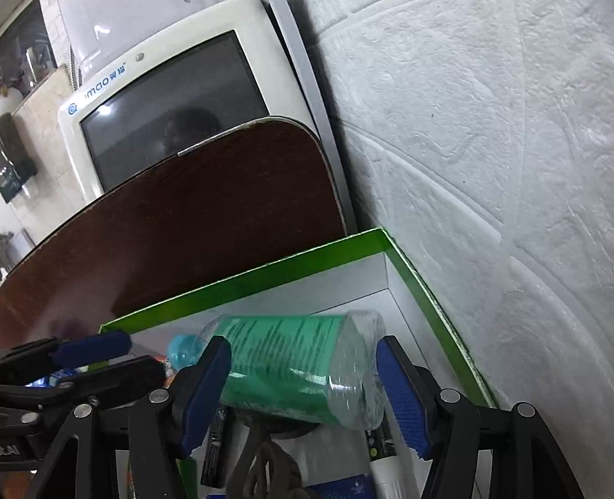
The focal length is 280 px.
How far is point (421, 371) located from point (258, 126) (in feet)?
0.525

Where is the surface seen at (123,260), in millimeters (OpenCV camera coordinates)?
(-152, 7, 198)

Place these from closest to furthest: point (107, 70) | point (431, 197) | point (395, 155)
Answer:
point (431, 197), point (395, 155), point (107, 70)

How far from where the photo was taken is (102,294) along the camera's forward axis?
0.693 ft

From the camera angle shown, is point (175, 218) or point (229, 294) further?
point (229, 294)

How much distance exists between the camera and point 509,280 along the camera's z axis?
72 millimetres

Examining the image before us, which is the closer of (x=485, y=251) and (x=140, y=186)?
(x=485, y=251)

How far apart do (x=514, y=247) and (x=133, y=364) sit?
15.4cm

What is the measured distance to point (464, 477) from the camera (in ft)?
0.126

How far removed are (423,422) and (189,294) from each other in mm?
198

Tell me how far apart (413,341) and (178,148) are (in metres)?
0.242

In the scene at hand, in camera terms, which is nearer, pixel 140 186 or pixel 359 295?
pixel 140 186

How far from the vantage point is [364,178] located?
210 mm

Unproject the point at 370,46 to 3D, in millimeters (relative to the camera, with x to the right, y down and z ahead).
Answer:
(30, -96, 104)

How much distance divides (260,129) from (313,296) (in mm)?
139

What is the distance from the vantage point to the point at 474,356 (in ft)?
0.355

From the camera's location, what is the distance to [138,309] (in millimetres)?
227

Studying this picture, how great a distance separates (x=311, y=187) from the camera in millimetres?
193

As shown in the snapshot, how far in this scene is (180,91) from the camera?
184 millimetres

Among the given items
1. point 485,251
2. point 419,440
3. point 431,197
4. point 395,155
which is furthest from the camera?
point 395,155

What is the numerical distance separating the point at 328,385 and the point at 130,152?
230mm

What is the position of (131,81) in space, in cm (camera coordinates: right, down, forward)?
(-14.7, -14.6, 17.2)

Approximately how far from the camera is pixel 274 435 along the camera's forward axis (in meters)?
0.157
